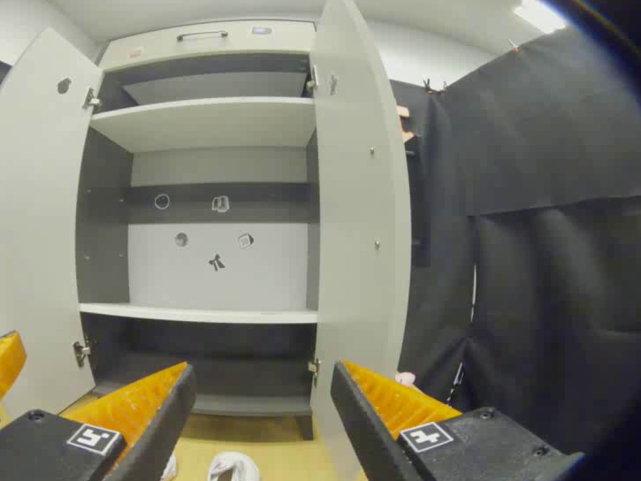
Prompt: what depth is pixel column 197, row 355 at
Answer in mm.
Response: It's 616 mm away.

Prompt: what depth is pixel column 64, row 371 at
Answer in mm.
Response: It's 282 mm away.

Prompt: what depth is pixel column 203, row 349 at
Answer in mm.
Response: It's 643 mm away.

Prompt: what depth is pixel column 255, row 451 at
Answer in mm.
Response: It's 400 mm away.

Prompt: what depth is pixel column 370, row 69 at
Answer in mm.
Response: It's 236 mm away.

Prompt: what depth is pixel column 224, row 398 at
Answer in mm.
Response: It's 439 mm away.

